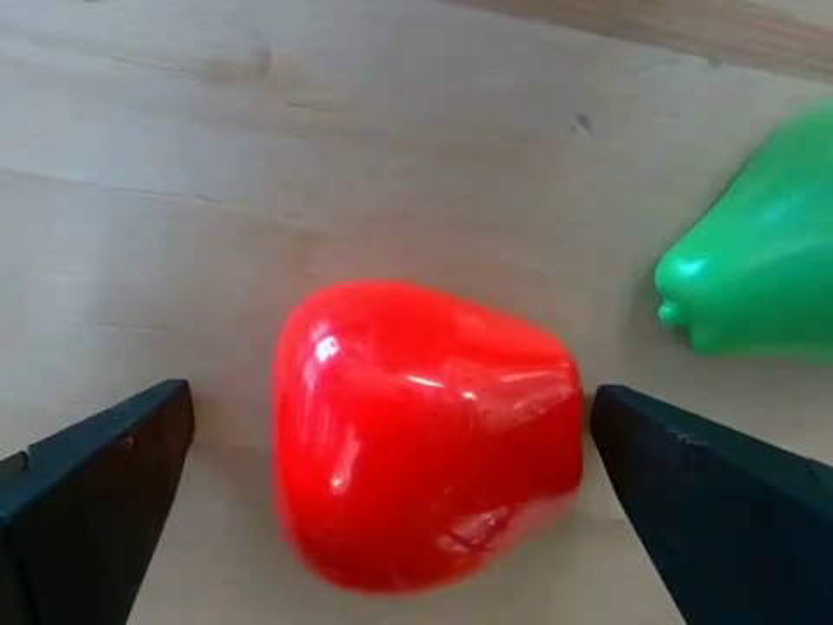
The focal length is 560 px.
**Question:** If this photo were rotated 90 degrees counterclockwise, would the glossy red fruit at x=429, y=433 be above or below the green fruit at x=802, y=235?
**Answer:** below

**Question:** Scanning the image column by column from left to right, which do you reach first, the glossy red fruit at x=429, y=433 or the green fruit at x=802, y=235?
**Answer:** the glossy red fruit

